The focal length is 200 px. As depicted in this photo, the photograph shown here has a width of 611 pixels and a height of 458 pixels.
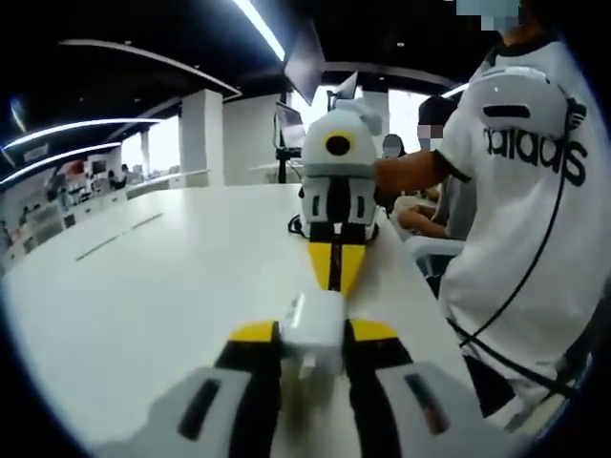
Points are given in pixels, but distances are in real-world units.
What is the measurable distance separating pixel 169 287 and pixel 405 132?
18.530 feet

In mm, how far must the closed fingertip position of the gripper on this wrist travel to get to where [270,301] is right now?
38

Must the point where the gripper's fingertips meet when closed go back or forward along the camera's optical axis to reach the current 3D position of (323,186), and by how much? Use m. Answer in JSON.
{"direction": "forward", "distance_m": 0.074}

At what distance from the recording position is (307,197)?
0.201 meters

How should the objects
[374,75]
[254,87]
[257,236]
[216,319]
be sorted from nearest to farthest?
1. [216,319]
2. [257,236]
3. [374,75]
4. [254,87]

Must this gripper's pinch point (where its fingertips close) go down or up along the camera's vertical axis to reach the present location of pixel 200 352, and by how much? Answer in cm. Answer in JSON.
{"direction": "down", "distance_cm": 2.8}

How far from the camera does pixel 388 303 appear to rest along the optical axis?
0.156 metres

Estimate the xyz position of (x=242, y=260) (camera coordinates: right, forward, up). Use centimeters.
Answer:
(-7.2, 20.8, -3.5)

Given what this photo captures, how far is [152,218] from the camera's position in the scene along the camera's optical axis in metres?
0.380

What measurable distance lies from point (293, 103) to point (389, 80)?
8.480ft

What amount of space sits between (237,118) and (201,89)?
1.517m

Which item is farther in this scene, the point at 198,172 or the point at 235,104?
the point at 235,104

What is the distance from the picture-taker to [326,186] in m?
0.199

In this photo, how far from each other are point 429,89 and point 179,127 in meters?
6.686

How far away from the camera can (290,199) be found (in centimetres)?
48.1

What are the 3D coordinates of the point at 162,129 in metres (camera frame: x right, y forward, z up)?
(-4.219, 4.070, 2.874)

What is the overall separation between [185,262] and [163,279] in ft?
0.123

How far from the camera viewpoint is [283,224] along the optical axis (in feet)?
1.038

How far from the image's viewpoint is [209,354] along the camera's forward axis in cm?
9.5

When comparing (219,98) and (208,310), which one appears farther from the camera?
(219,98)

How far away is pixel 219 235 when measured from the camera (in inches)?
10.95

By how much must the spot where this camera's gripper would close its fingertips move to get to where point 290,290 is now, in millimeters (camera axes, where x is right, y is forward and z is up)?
(-13, 38, -1)

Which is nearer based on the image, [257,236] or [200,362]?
[200,362]

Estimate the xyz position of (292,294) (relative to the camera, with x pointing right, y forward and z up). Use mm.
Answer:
(-14, 158, -54)

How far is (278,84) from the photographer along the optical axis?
4.345 meters

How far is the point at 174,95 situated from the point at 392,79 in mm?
5485

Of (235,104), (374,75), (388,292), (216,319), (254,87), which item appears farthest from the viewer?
(235,104)
